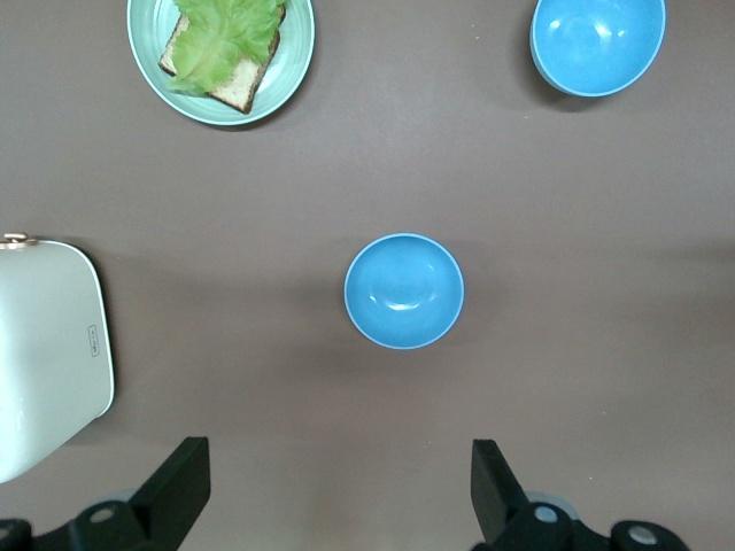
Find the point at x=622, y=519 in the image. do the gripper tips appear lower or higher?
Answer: In the image, the gripper tips appear higher than the point at x=622, y=519.
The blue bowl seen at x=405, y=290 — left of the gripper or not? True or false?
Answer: False
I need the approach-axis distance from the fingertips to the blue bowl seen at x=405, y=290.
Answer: 39 cm more.
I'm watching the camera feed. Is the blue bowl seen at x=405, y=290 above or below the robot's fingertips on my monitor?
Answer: In the picture, the blue bowl seen at x=405, y=290 is above the robot's fingertips.
